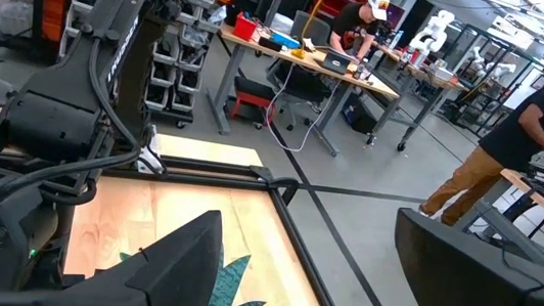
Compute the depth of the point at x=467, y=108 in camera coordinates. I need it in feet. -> 16 ft
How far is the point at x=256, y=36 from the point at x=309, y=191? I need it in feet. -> 4 ft
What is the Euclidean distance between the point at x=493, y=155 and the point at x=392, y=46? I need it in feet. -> 7 ft
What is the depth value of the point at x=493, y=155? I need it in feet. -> 8 ft
